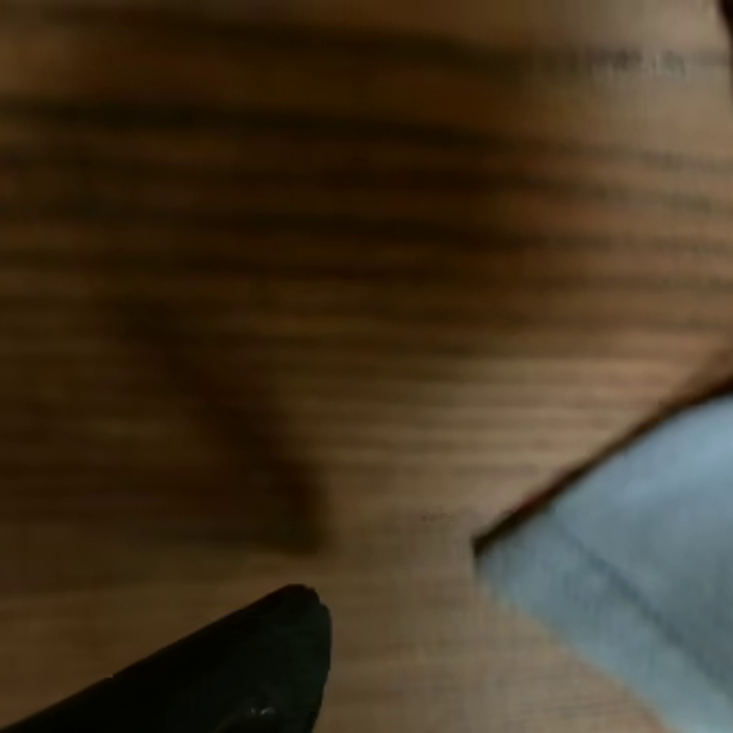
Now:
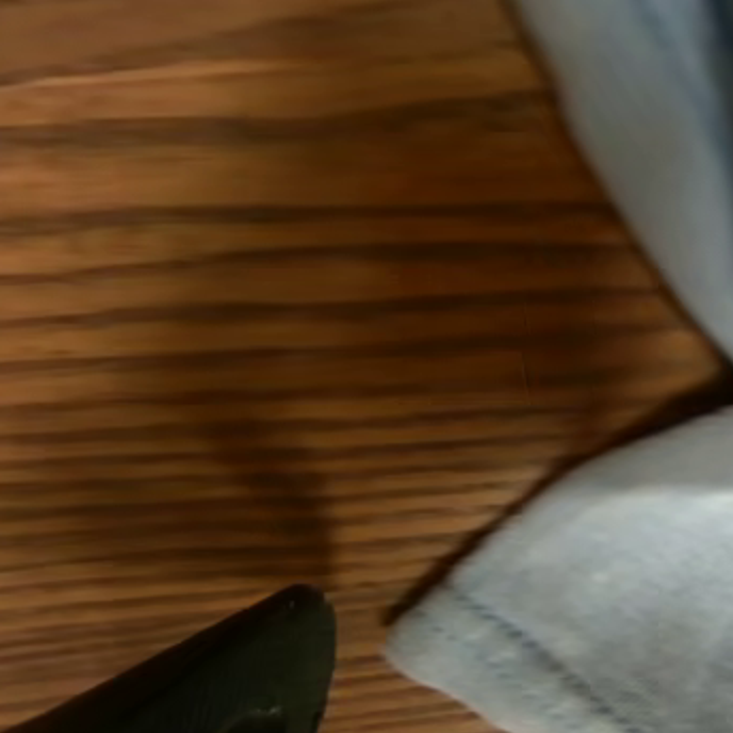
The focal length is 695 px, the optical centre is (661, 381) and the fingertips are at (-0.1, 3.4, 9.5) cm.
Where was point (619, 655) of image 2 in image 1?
[691, 591]
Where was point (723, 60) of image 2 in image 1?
out of view
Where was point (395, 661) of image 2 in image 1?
[487, 583]
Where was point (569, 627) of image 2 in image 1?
[651, 563]
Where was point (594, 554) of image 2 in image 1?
[685, 498]
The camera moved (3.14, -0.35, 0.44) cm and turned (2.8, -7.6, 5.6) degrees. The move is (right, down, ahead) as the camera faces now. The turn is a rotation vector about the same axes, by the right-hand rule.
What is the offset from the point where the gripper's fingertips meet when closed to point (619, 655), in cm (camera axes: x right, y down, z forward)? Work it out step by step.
Same point in image 1: (691, 591)
Lens distortion: small
Corrected for the turn = (691, 591) rotated by (-2.8, 7.6, -5.6) degrees = (808, 624)
Shift in x = 808 - 619 = 189 px
Pixels from centre = 808 - 661 = 147 px
Depth = (focal length * move right - pixels from centre * move ahead) / shift = (695 * 3.14 - 147 * 0.44) / 189 = (2182.3 - 64.68) / 189 = 2117.62 / 189 = 11.2 cm
Right of the camera = (x - centre x) * depth / focal length = (619 - 661) * 11.2 / 695 = -0.7 cm
Down from the camera = (y - centre y) * depth / focal length = (655 - 381) * 11.2 / 695 = 4.4 cm
From the fingertips = (right, down, depth) - fingertips = (-0.7, 4.4, 11.2) - (-0.1, 3.4, 9.5) = (-0.6, 1.0, 1.7) cm
Between the fingers? maybe
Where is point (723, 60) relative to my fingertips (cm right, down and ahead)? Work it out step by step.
Same point in image 1: out of view, so can't triangulate
Estimated depth ≈ 8.5 cm
Right of the camera = (x - centre x) * depth / focal length = (723 - 661) * 8.5 / 695 = 0.8 cm
Down from the camera = (y - centre y) * depth / focal length = (60 - 381) * 8.5 / 695 = -3.9 cm
From the fingertips = (right, down, depth) - fingertips = (0.8, -3.9, 8.5) - (-0.1, 3.4, 9.5) = (0.9, -7.3, -1.0) cm
Between the fingers? no
